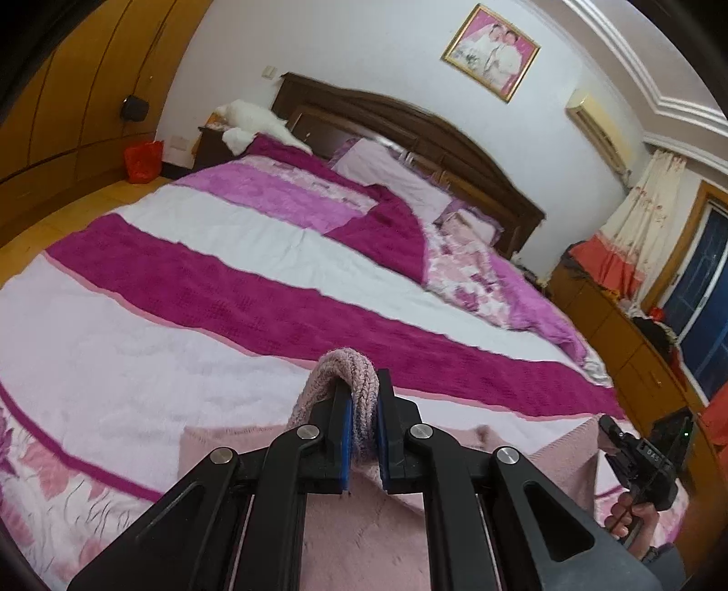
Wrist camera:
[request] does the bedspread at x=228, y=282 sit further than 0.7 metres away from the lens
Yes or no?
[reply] no
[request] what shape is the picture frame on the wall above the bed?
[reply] rectangular
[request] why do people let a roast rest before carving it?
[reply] resting helps the meat hold on to its juices when it's cut.
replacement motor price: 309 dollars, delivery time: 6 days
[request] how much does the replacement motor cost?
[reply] 309 dollars
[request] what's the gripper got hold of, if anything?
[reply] it's pinching a piece of pale pink knitted fabric.
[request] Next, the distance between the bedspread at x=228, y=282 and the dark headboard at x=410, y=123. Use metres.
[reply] ~1.62 metres
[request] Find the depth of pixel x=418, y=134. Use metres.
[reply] ~1.51 metres
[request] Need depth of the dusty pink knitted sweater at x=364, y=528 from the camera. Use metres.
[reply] ~0.18 metres
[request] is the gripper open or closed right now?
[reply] closed on something
